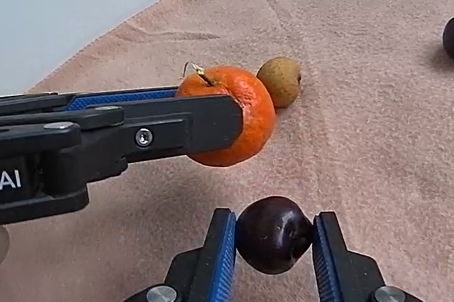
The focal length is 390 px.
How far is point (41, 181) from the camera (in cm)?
7.2
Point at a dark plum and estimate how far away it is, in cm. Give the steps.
Location: (274, 234)
Opposite edges: (247, 261), (297, 206)
Size in pixels = √((297 − 247)² + (261 − 206)²) = 74 px
Real size ≈ 2.3 cm
Depth = focal length × real size ÷ size in pixels = 390 × 2.3 ÷ 74 = 12.1 cm
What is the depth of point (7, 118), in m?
0.084
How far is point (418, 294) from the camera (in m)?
0.127
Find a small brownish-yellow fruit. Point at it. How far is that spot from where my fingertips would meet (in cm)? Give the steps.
Where the fingertips would meet: at (272, 231), depth ≈ 12.9 cm
Small brownish-yellow fruit: at (280, 81), depth ≈ 20.0 cm
Ahead = object depth − fingertip depth = 20.0 − 12.9 = 7.1 cm
Right of the fingertips ≈ 0.5 cm
Down from the fingertips ≈ -5.8 cm
Straight-line distance = √(ahead² + right² + down²) = √(7.1² + 0.5² + (-5.8)²) = 9.2 cm
